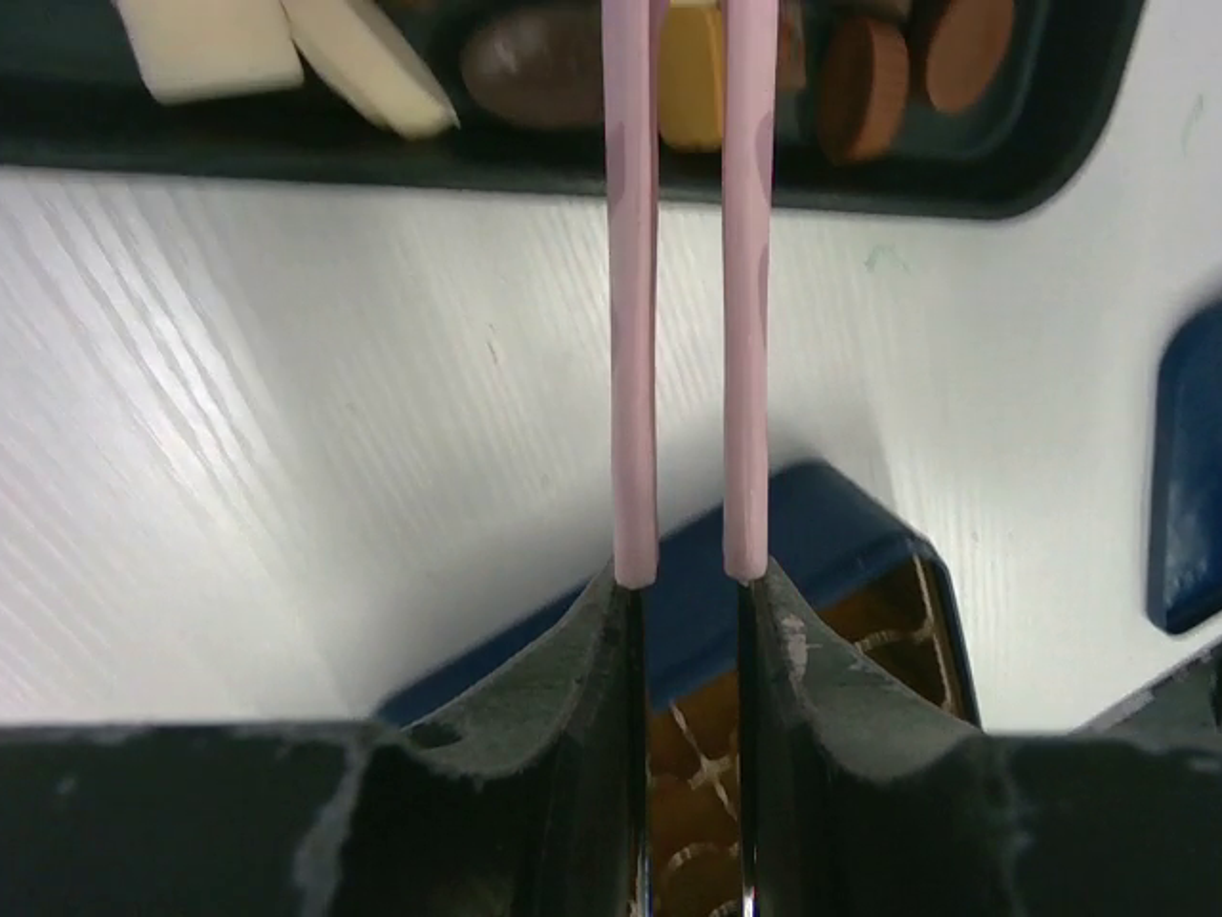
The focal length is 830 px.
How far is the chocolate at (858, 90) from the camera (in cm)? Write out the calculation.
True size: about 2.3 cm
Endpoints: (818, 90), (907, 90)
Size in the image = 907 - 818 = 89 px
Depth = focal length * true size / size in the image = 830 * 2.3 / 89 = 21.4 cm
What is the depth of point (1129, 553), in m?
0.393
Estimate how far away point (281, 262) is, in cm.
19.1
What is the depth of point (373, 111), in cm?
17.0
